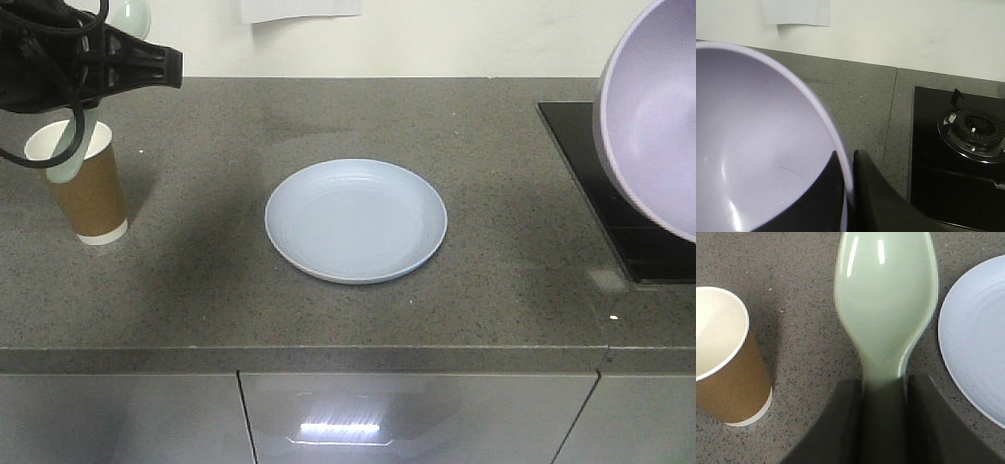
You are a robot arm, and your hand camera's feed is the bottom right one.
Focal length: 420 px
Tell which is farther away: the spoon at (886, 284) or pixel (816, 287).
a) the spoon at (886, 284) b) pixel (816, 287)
b) pixel (816, 287)
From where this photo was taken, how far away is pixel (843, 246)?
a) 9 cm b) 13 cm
b) 13 cm
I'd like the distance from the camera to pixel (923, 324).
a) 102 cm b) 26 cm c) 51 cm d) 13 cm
d) 13 cm
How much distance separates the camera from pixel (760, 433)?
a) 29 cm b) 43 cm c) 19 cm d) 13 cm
b) 43 cm
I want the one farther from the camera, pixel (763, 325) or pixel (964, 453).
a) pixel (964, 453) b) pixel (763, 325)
b) pixel (763, 325)
